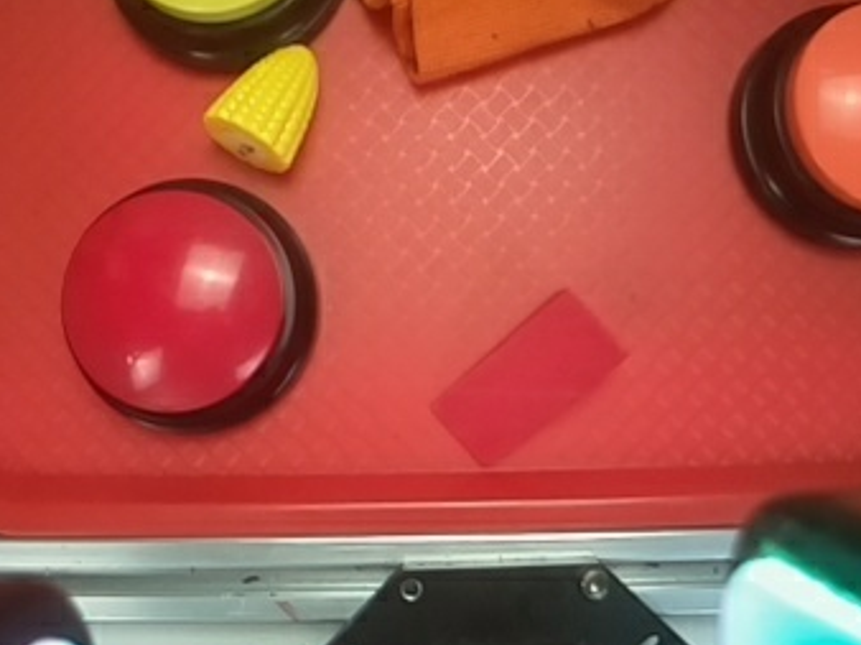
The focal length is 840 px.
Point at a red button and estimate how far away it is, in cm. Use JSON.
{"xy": [177, 289], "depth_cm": 26.3}
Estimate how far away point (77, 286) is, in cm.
26.8
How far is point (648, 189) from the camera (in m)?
0.30
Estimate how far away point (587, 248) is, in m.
0.30
